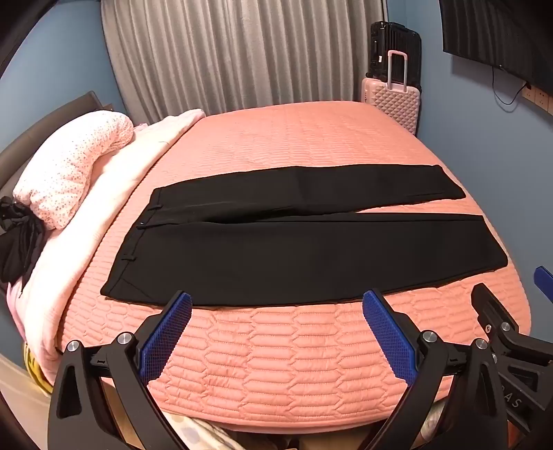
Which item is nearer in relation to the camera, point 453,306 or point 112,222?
point 453,306

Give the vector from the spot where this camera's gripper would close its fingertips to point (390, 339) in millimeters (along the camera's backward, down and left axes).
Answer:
(53, 12, -50)

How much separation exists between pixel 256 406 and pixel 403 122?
1736 mm

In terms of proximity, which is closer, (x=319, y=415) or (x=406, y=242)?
(x=319, y=415)

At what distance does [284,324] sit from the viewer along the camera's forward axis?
0.299 m

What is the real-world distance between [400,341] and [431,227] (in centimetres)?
42.3

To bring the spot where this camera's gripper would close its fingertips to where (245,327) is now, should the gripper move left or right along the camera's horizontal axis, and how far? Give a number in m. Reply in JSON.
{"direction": "left", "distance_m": 0.048}

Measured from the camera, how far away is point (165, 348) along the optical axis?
76mm

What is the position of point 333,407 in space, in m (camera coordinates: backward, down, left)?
(-0.210, 0.232, -0.074)

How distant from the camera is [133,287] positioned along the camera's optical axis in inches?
13.89

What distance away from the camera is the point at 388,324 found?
8.1 cm

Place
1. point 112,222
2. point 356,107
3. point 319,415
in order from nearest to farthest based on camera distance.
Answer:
point 319,415
point 112,222
point 356,107

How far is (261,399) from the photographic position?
226 mm

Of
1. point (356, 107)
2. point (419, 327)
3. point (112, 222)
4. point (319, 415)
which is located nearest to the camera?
point (319, 415)

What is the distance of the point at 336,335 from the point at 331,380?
0.221ft

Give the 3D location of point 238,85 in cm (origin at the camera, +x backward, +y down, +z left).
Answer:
(-136.6, -115.7, 31.0)

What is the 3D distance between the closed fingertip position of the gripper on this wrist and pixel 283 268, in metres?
0.230

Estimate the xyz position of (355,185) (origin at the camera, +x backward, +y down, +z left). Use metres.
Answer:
(-0.494, -0.120, -0.189)

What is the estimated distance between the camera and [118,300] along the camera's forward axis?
340 mm

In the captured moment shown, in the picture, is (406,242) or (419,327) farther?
(406,242)

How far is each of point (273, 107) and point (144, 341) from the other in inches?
51.46

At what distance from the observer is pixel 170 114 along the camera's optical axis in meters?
1.519

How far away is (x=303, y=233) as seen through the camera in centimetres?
40.7

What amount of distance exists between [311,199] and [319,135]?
415 mm

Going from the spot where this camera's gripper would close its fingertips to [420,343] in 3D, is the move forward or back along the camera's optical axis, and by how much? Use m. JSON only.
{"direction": "back", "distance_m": 0.067}

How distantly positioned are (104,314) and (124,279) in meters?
0.095

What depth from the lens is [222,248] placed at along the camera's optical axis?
1.317ft
